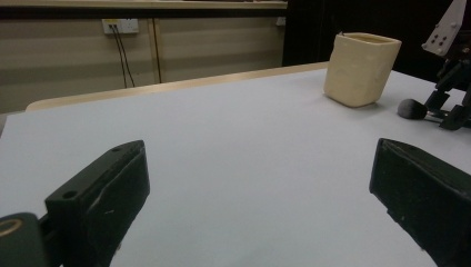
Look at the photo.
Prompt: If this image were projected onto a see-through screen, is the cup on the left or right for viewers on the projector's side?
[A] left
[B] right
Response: B

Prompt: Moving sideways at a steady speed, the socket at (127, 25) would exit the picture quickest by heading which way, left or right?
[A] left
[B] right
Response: A

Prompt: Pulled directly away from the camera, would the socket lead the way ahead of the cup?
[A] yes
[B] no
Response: A

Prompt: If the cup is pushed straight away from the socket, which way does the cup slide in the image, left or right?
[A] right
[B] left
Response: A

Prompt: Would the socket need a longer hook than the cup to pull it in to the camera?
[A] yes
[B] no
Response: A

